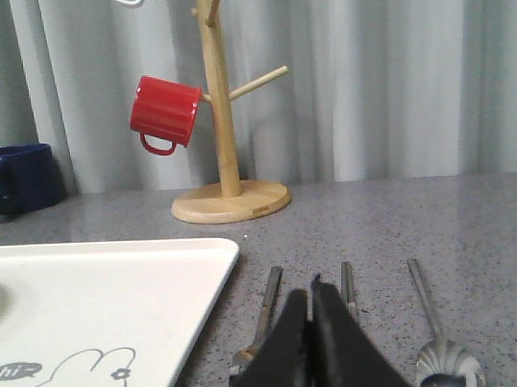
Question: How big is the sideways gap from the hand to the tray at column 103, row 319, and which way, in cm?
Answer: left 15.5

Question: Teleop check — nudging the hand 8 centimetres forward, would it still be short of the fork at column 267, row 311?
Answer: Yes.

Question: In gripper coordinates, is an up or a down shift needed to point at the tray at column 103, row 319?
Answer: down

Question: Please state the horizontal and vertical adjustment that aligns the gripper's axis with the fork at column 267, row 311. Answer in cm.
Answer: left 3.1, then down 13.1

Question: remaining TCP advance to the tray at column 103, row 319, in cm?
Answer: 20.1

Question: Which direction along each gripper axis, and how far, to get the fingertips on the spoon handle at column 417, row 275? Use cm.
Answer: right 8.7, then down 12.7, then forward 23.9

